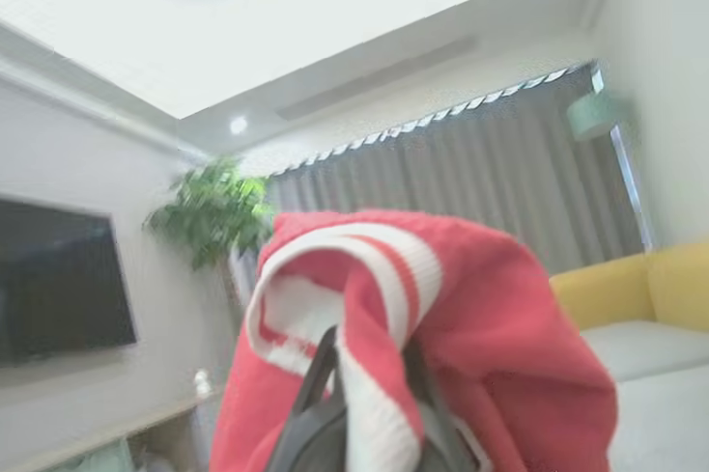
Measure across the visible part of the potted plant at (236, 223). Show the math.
True span ≈ 68.3 cm
Opposite edges: (192, 266), (263, 198)
Span in the image = sqrt((263 - 192)^2 + (266 - 198)^2) = 98 px
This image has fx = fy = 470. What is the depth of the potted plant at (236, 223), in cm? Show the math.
Depth = focal length * true span / span in the image = 470 * 68.3 / 98 = 327.6 cm
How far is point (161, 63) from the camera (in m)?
2.73
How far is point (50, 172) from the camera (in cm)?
234.6
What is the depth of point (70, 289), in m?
2.17
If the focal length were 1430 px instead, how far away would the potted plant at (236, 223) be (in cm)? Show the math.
Depth = focal length * true span / span in the image = 1430 * 68.3 / 98 = 996.6 cm
